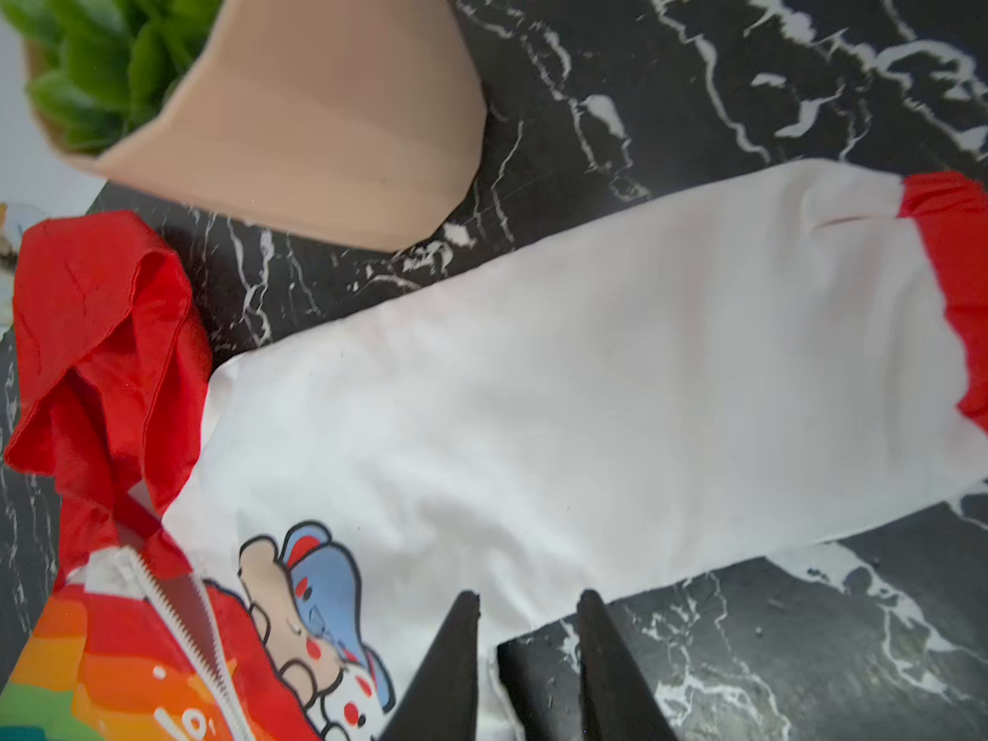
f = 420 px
In the gripper's own frame, where vertically is the white zip compared with the gripper's line of pointing? Use cm. Say it as you would aloud. eighteen centimetres down
where's the green plant from the tool tip, lateral vertical and depth
Use cm. Say it as you would aloud. twelve centimetres to the left, eleven centimetres up and nine centimetres forward
How much more must the gripper move forward for its fingers to be level with the white zip? Use cm. Say it as you would aloud. eight centimetres
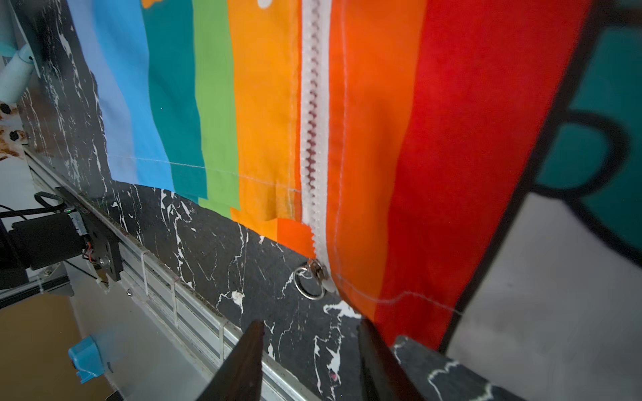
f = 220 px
In the gripper's own frame, where vertically is the white zip compared with the gripper's line of pointing? Use cm. Say it as you would aloud. seven centimetres up
How much more must the gripper move forward for its fingers to be level with the white zip? Use cm. Say it as you would aloud. four centimetres
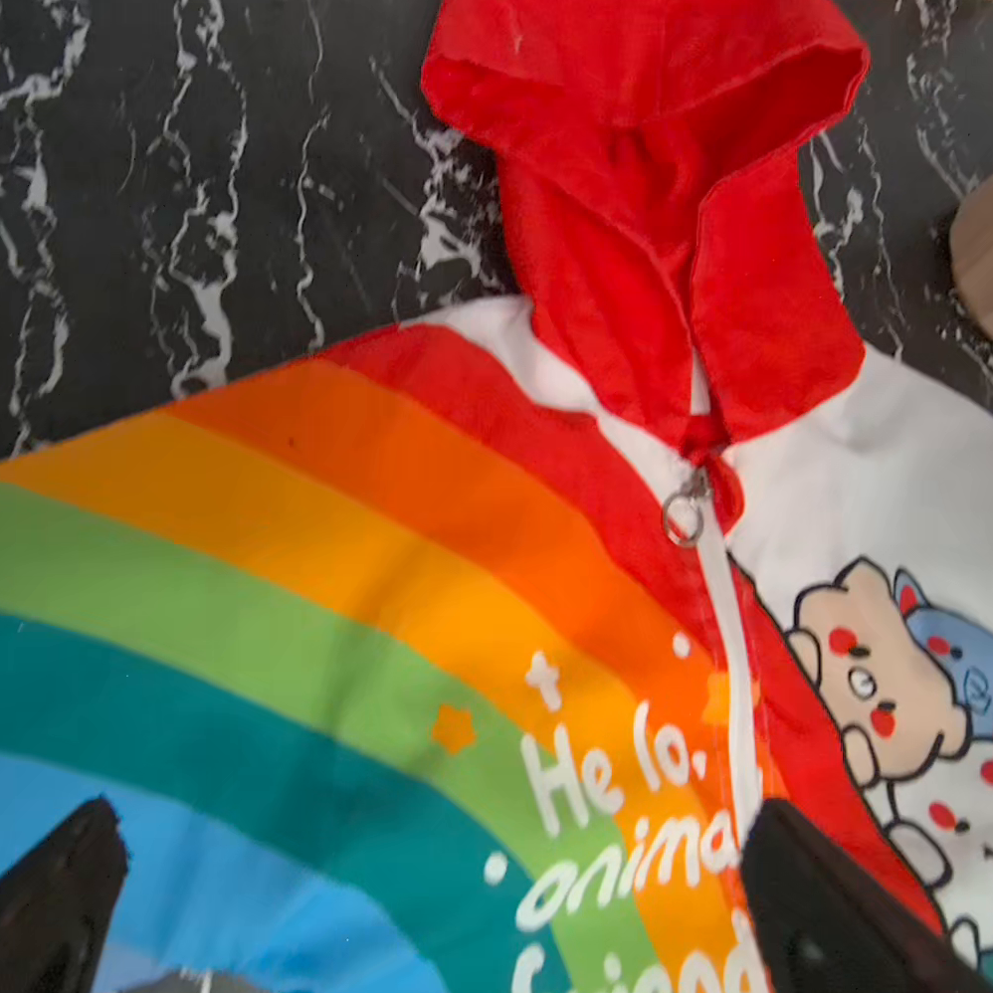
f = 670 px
In the gripper's own frame, where vertically is the hood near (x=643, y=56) compared with the gripper's line of pointing? Use cm. Say it as you would aloud. ten centimetres up
How much more must the gripper move forward for its fingers to be level with the zip? Use cm. Say it as you would aloud. eighteen centimetres
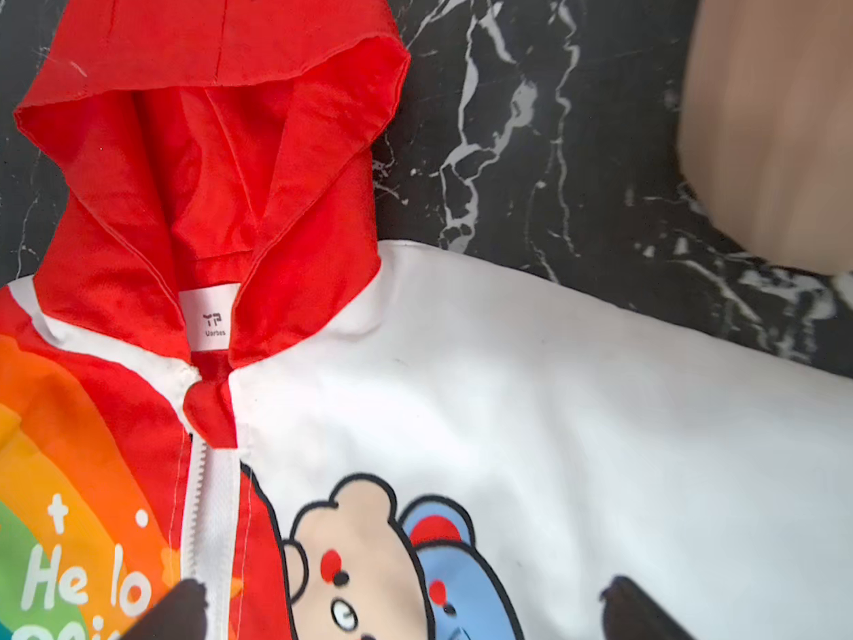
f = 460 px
How much more must the gripper move forward for its fingers to be level with the white zip near (x=209, y=524)? Use cm. Say it as you would aloud. ten centimetres
